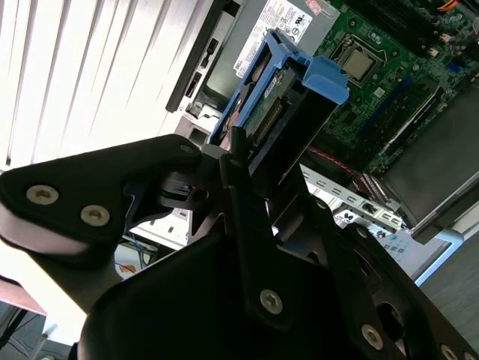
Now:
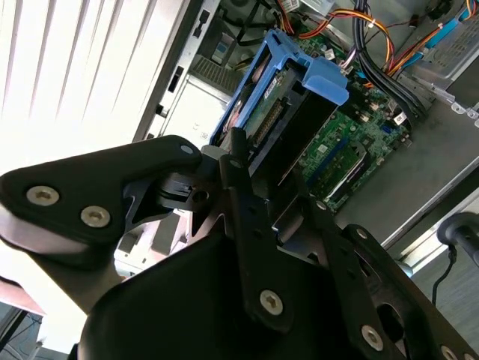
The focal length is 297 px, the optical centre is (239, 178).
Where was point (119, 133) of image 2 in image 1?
[152, 77]
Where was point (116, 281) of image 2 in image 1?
on the gripper
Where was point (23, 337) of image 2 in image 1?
[28, 330]
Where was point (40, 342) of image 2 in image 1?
[46, 334]
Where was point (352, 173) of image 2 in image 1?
[421, 112]
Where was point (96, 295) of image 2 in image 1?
on the gripper
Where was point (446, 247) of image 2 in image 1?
out of view
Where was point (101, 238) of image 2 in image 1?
on the gripper
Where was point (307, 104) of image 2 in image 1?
moved
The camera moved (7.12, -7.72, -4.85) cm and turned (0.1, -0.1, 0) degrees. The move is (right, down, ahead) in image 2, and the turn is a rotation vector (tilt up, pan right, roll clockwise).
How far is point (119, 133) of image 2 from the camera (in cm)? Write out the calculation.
In image 1: (152, 77)
Lens distortion: small
Without the rotation = (152, 77) rotated by (-0.1, 0.1, 0) degrees = (153, 78)
Parallax in y = 78 - 133 = -55 px
Pixels from centre = 78 - 178 = -100 px
Depth = (focal length × move down - pixels from centre × move ahead) / parallax = (297 × (-7.72) - (-100) × (-4.85)) / (-55) = (-2292.84 - 485) / (-55) = -2777.84 / (-55) = 50.5 cm
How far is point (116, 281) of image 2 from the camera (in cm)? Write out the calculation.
In image 1: it moves with the camera, so can't triangulate
Depth by eye ≈ 6.9 cm
